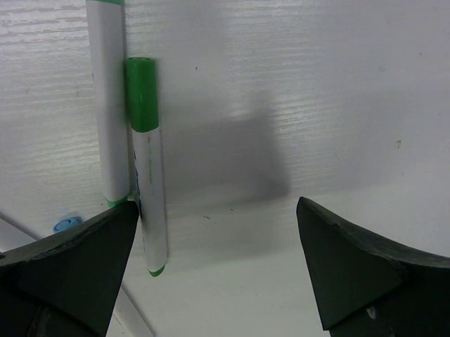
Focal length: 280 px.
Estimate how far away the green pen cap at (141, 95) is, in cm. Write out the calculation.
Actual span ≈ 3.2 cm
Endpoints: (140, 58), (143, 132)
Span in the image = √((143 - 140)² + (132 - 58)²) = 74 px
Depth = focal length × actual span / span in the image = 280 × 3.2 / 74 = 12.1 cm
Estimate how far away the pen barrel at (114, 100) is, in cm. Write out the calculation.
Actual span ≈ 1.2 cm
Endpoints: (96, 101), (125, 100)
Span in the image = √((125 - 96)² + (101 - 100)²) = 29 px
Depth = focal length × actual span / span in the image = 280 × 1.2 / 29 = 11.6 cm
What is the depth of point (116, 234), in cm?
12.0
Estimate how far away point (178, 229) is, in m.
0.163
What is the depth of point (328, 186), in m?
0.162
